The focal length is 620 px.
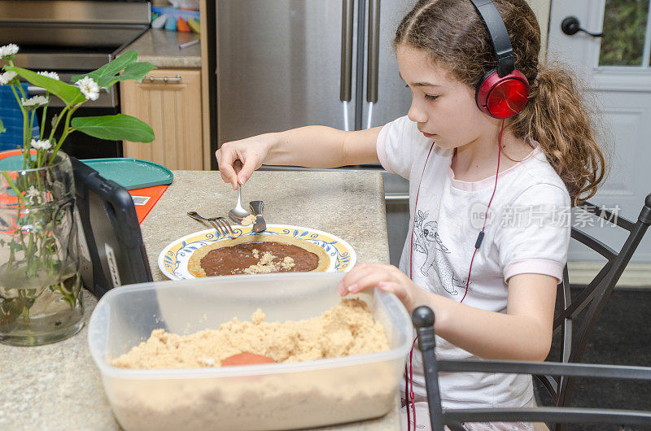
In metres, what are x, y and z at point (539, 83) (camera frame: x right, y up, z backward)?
(0.38, 0.23, -1.09)

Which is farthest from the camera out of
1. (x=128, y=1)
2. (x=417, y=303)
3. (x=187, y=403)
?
(x=128, y=1)

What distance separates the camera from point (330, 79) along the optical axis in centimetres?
244

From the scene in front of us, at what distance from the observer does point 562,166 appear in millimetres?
1071

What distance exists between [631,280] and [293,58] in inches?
71.0

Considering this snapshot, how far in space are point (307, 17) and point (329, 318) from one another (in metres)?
1.86

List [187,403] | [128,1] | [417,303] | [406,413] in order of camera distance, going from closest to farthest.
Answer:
[187,403], [417,303], [406,413], [128,1]

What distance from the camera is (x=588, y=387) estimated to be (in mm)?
2043

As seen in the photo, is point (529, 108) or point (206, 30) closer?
point (529, 108)

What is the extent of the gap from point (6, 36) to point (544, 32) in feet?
8.09

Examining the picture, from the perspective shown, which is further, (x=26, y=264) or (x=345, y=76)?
(x=345, y=76)

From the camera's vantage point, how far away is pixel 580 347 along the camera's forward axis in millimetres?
1145

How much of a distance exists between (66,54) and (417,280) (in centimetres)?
208

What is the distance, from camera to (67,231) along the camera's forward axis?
31.1 inches

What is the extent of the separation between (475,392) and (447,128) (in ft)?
1.50

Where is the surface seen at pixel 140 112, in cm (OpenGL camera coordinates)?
(-79, 44, -265)

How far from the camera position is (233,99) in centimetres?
251

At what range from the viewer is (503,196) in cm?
107

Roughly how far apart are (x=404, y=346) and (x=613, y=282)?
2.13ft

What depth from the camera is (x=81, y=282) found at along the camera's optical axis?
89cm

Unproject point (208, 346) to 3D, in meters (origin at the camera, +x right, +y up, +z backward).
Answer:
(-0.13, -0.14, -0.69)

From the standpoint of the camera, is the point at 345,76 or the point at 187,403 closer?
the point at 187,403

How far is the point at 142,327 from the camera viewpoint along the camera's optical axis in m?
0.71
